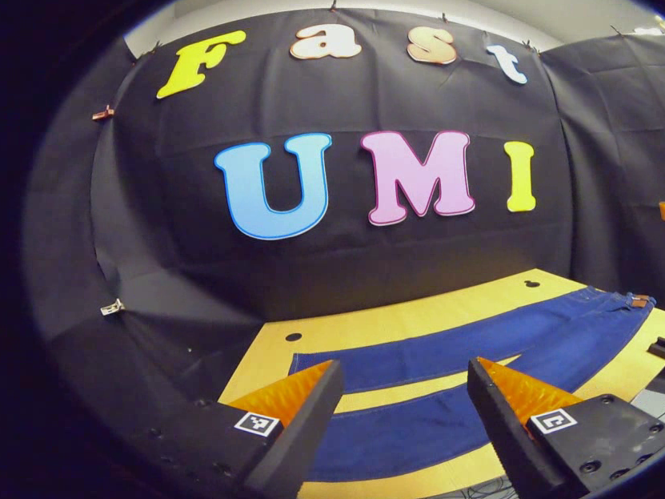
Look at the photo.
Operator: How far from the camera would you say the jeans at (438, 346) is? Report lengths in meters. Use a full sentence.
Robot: Along the camera's viewing axis, the jeans at (438, 346) is 0.520 meters out.
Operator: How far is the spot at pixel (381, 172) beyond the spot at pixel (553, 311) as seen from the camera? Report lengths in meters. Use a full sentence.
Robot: Relative to the spot at pixel (553, 311), the spot at pixel (381, 172) is further back by 0.240 meters.
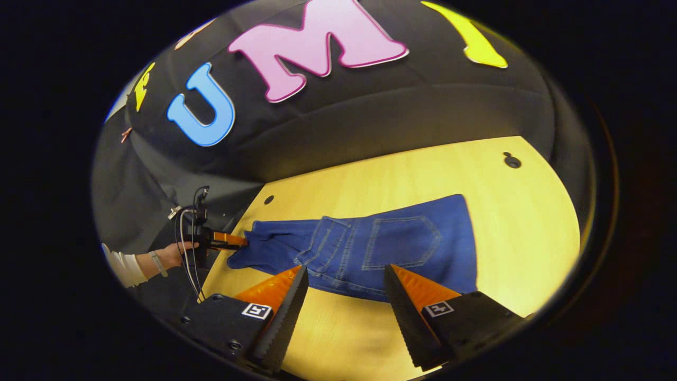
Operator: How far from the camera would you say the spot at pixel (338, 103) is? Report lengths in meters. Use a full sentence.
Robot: Along the camera's viewing axis, the spot at pixel (338, 103) is 0.381 meters out.
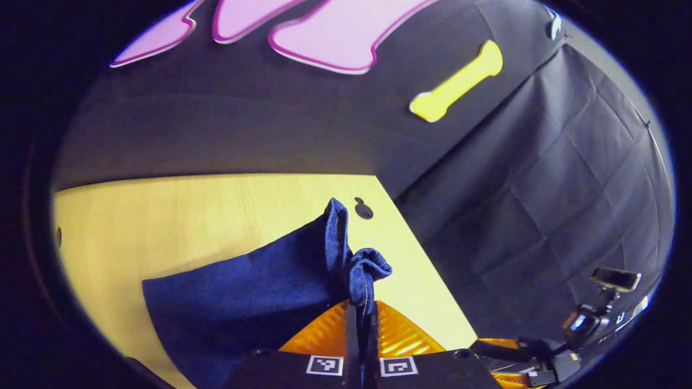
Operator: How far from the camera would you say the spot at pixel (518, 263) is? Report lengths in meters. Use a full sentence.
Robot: Along the camera's viewing axis, the spot at pixel (518, 263) is 0.536 meters out.
